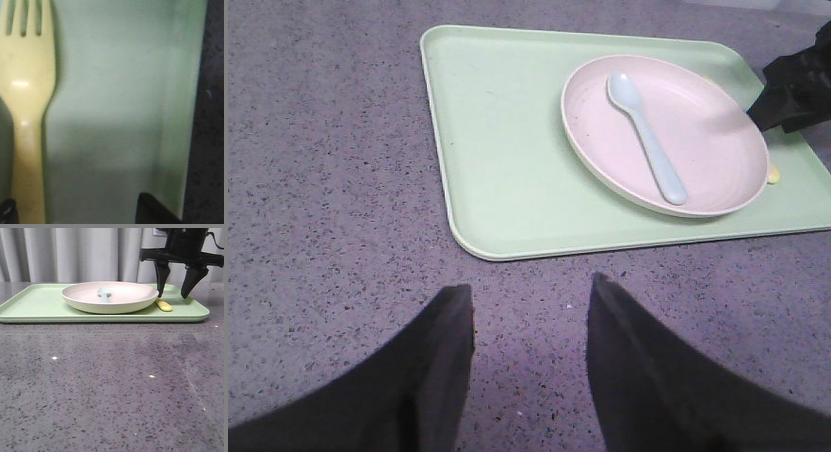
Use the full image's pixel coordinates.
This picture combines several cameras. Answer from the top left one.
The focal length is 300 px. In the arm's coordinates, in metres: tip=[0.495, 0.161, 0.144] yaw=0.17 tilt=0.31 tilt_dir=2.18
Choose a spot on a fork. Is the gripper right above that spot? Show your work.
Fork: at (28, 121)
Where the gripper would land: (88, 203)
Gap right in the picture ≈ -0.023 m
Gap up in the picture ≈ 0.038 m
Picture right, in the arm's axes = (cos(yaw), sin(yaw)) = (cos(0.17), sin(0.17)) = (0.986, 0.169)
Picture up, in the arm's axes = (-sin(yaw), cos(yaw)) = (-0.169, 0.986)
Move = gap right · picture right + gap up · picture up = -0.023 · (0.986, 0.169) + 0.038 · (-0.169, 0.986) = (-0.029, 0.034) m
Goal = tip + move = (0.495, 0.161) + (-0.029, 0.034) = (0.466, 0.195) m
Distance to move = √((-0.029)² + 0.034²) = 0.045 m
Lined up (within 0.02 m)? 0.045 ≥ 0.02, so no
